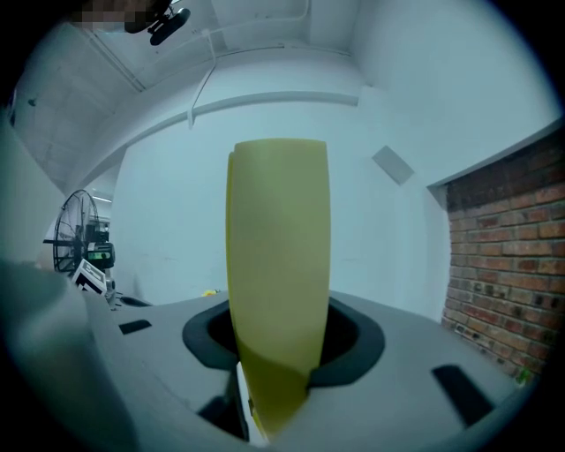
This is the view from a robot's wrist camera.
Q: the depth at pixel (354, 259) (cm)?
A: 60.2
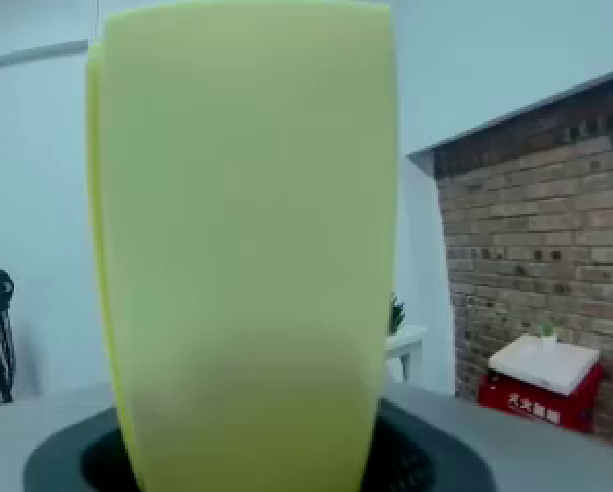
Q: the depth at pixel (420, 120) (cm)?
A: 132.7
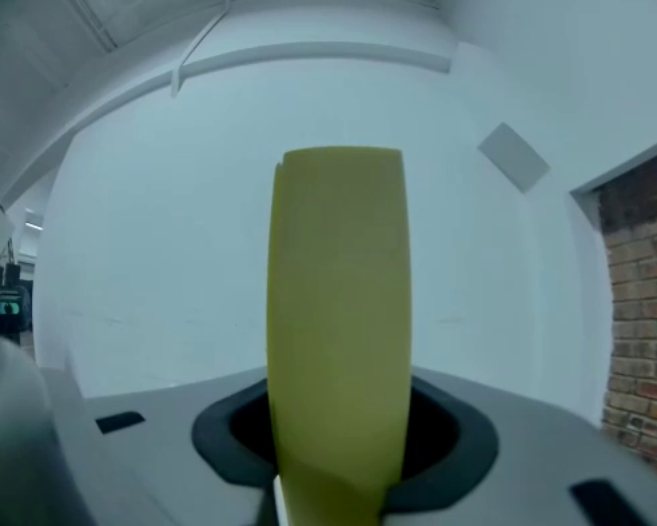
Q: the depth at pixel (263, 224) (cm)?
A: 50.9
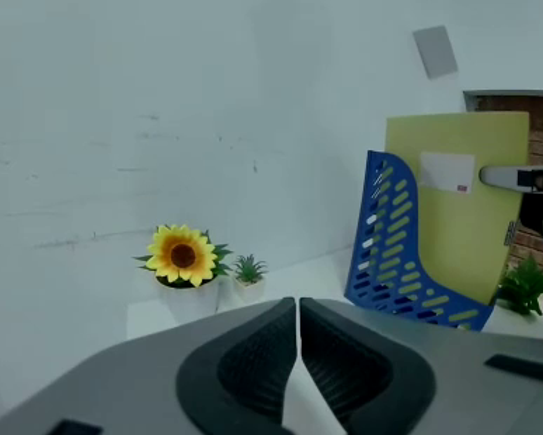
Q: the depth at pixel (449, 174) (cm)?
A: 24.5
